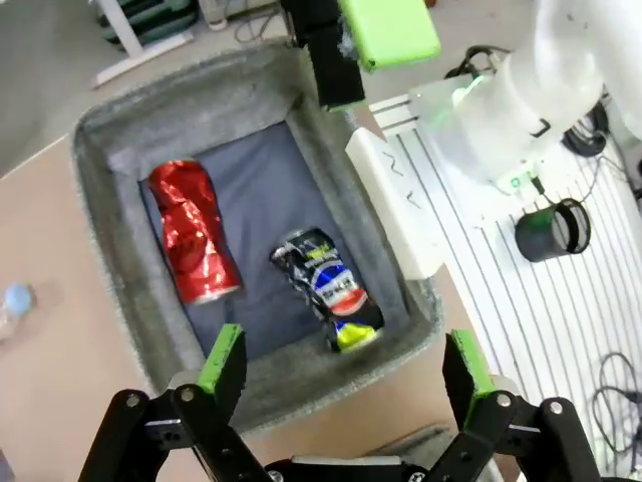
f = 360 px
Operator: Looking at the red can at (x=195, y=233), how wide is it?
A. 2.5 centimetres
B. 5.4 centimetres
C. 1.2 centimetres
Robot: B
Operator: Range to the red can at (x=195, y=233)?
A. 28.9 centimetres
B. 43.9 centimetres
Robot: A
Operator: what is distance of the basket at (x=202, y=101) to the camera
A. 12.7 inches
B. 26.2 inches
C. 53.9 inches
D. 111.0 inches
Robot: A
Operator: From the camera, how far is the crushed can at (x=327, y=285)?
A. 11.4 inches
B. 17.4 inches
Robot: A
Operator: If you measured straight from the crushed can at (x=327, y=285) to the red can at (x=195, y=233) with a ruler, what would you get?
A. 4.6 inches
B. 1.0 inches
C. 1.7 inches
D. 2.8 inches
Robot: A
